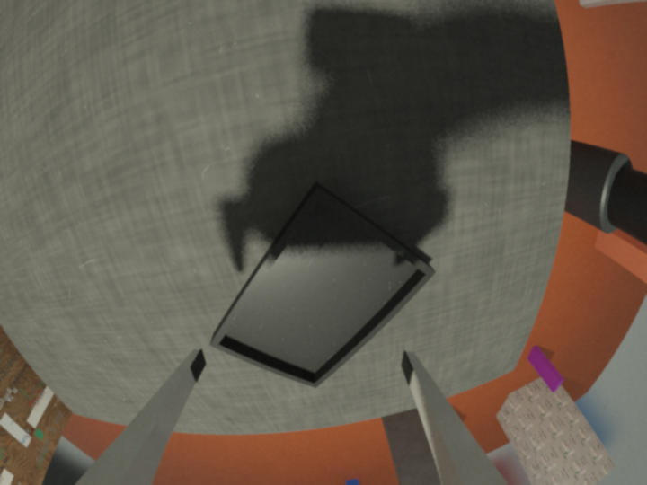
Q1. How far into the scene is the tray located at 320,291, counting from the camera, in centimetres? Return JSON.
A1. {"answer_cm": 18.4}

Q2. please estimate depth for the point at 337,16
Give it in centimetres. Return JSON.
A2. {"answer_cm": 11.5}

Q3. Need to know if the point at 460,22 is further from the camera than the point at 446,391. Return JSON.
A3. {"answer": false}

Q4. Give me the depth of the point at 186,198. Give it in centimetres. Return JSON.
A4. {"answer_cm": 15.1}

Q5. Can you tell how far the point at 232,384 is from the camera, in centimetres? Return JSON.
A5. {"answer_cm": 22.7}

Q6. The point at 271,135 is how far from the camera, in centimetres? Return JSON.
A6. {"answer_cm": 14.2}

Q7. How much distance separates the camera from the point at 124,238, in centimetres? Return JSON.
A7. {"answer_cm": 15.7}

